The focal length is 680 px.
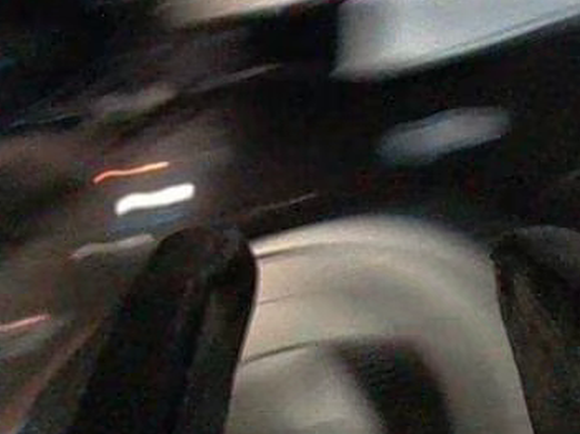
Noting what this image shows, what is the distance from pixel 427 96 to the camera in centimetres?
32.0

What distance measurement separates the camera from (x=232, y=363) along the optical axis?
0.09 m

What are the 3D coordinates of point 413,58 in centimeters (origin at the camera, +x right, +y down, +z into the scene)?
(5.9, -7.5, 31.4)

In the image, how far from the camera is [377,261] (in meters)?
0.38

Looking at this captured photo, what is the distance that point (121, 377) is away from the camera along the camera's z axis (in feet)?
0.22

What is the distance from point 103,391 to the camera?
6.7cm

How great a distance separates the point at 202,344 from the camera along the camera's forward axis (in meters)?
0.08

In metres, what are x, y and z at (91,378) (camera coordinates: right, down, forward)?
(-0.020, 0.016, 0.069)

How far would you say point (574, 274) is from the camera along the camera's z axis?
0.08m

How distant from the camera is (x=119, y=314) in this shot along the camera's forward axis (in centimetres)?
7.6

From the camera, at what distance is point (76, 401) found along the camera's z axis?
0.07 meters

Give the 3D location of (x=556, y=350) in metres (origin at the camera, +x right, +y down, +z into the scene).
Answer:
(0.033, 0.017, 0.083)
